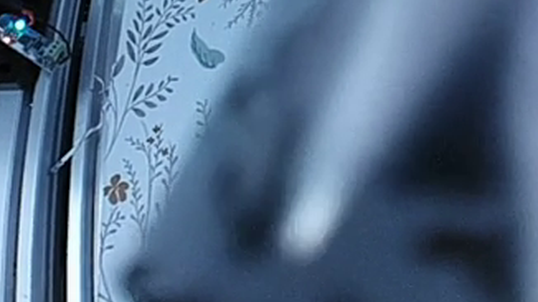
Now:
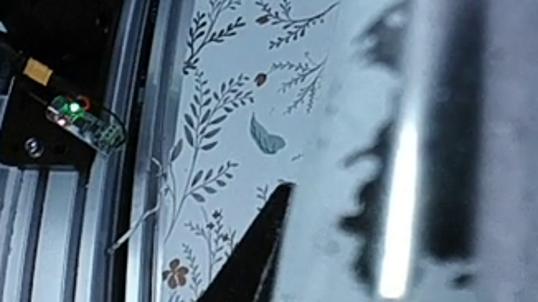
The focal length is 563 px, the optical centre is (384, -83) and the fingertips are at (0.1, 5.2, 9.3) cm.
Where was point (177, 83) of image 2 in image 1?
[120, 3]
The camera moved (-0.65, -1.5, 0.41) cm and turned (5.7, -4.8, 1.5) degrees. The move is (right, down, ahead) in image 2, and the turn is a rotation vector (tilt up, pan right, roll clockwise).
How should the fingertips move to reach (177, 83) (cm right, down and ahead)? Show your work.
Same point in image 1: (120, 3)
Lens distortion: too large to triangulate
Depth ≈ 31.7 cm
Right of the camera ≈ -12.7 cm
Down from the camera ≈ 10.1 cm
From the fingertips = (right, down, depth) − fingertips = (-12.7, 10.1, 31.7) − (0.1, 5.2, 9.3) = (-12.8, 4.9, 22.4) cm
Between the fingers? no
